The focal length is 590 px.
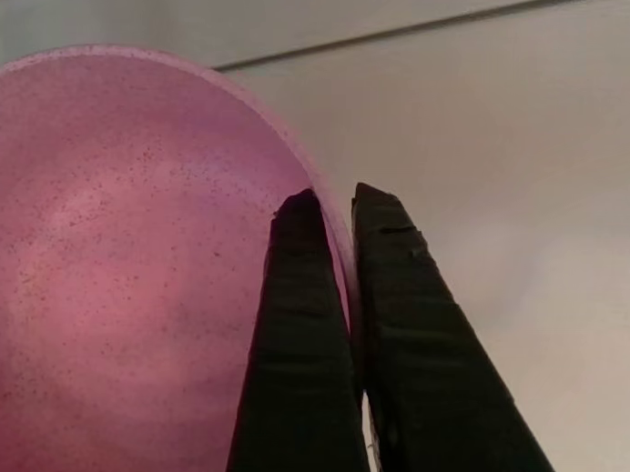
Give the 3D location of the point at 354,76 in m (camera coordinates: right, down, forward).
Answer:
(0.014, -0.060, 0.225)

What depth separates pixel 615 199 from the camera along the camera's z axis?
0.197 meters

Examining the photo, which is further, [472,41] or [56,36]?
[56,36]

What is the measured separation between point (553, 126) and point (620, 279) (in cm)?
5.7

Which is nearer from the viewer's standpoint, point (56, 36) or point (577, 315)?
point (577, 315)

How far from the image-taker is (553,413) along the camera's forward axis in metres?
0.228

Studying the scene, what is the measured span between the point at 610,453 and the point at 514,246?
3.38 inches

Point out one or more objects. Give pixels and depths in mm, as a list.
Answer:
- pink bowl [59,303]: 171 mm

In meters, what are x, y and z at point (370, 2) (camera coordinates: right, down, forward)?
(0.019, -0.084, 0.213)

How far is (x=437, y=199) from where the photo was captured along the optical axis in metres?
0.225

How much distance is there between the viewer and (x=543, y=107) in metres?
0.198

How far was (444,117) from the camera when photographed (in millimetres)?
214

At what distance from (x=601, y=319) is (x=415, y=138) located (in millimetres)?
92

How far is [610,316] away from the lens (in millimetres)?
208

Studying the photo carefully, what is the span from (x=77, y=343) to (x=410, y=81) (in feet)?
0.469

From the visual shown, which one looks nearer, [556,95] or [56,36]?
[556,95]

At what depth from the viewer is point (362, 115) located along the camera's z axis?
229 millimetres

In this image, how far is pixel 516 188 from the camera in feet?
0.690
